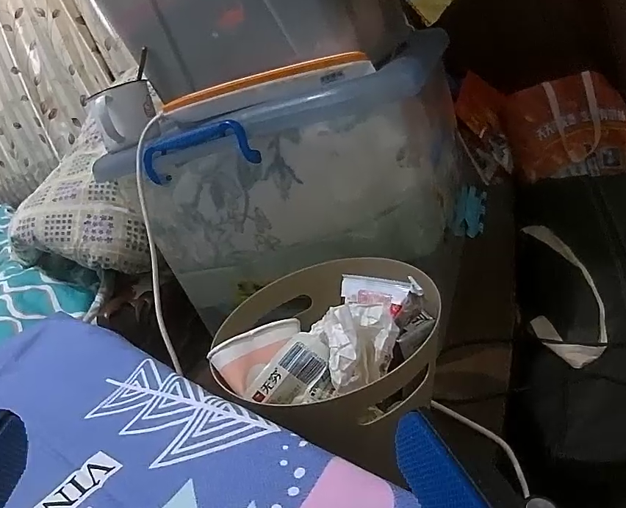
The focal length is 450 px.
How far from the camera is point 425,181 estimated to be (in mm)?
509

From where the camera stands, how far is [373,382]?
311 mm

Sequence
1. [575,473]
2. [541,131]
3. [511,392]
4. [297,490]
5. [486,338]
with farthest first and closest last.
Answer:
1. [541,131]
2. [486,338]
3. [511,392]
4. [575,473]
5. [297,490]

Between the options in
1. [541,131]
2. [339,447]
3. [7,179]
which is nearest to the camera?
[339,447]

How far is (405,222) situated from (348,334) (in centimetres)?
20.5

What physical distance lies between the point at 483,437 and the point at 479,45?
0.932m

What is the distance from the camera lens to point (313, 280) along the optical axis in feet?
1.633

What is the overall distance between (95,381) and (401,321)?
0.305 m

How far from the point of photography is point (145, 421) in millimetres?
324

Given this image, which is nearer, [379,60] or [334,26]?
[334,26]

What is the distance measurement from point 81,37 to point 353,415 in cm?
141.9

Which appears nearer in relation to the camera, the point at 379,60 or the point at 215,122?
the point at 215,122

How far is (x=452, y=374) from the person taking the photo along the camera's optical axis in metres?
0.569

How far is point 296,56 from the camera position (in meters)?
0.496

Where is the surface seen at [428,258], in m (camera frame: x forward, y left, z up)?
(0.539, -0.141, -0.004)

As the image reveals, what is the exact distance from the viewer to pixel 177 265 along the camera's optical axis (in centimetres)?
64.5

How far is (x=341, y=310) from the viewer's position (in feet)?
1.123

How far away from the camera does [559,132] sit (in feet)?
3.074

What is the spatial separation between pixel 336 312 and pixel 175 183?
316 mm

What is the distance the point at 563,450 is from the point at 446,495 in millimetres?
467

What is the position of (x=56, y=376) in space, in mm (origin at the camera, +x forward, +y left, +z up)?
(436, 284, -137)

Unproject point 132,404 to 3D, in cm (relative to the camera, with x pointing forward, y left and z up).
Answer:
(35.0, 15.1, -13.0)

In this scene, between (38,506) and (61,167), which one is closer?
(38,506)
